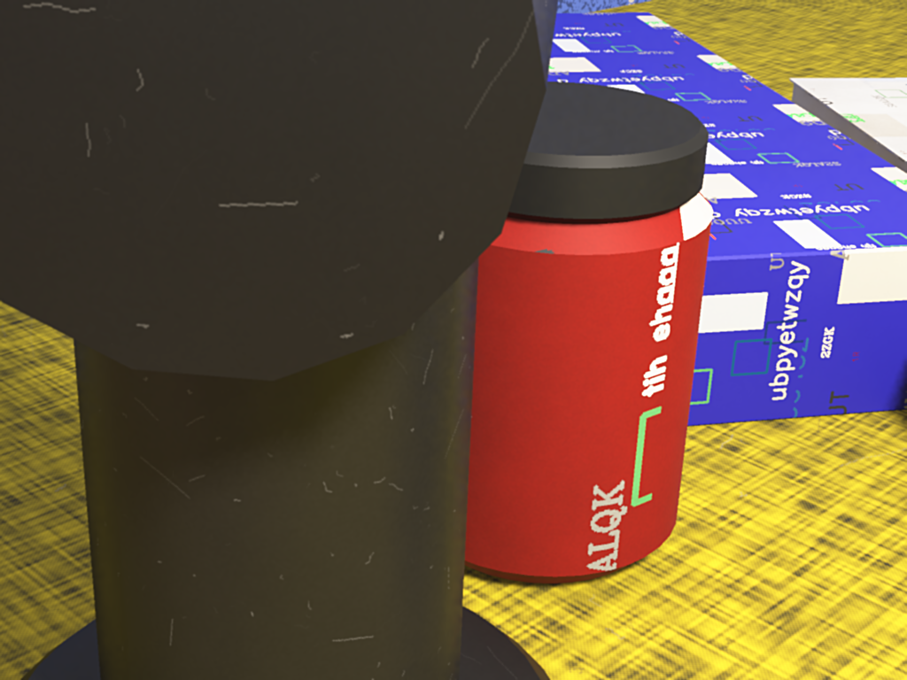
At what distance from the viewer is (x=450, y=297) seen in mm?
195

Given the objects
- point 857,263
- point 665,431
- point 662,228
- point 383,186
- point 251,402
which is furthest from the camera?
point 857,263

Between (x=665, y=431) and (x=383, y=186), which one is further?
(x=665, y=431)

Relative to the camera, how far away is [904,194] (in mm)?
453

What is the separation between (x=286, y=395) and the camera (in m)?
0.185

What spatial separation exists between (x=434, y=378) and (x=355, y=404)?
0.013m

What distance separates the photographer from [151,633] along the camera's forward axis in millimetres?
207

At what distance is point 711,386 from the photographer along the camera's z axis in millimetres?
414

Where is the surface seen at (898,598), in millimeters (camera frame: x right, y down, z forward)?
(105, 61, 343)

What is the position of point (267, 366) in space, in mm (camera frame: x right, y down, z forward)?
(-22, 3, 170)

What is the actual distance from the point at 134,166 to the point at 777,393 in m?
0.292

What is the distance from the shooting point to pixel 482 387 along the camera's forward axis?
12.61 inches

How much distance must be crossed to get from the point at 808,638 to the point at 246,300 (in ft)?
0.672

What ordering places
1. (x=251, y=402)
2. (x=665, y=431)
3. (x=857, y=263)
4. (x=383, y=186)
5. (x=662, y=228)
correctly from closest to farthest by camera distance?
(x=383, y=186) → (x=251, y=402) → (x=662, y=228) → (x=665, y=431) → (x=857, y=263)

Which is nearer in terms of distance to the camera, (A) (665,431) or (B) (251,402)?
(B) (251,402)

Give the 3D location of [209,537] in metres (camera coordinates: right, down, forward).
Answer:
(-0.033, 0.027, 0.195)

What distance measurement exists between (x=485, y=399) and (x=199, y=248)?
16.2cm

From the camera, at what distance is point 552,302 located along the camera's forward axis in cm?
30.7

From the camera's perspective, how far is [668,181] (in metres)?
0.306

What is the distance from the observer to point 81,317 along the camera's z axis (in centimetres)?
16.9

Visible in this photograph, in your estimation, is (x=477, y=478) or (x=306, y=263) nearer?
(x=306, y=263)

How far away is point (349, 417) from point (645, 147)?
13.7cm

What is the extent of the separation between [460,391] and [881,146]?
468 mm
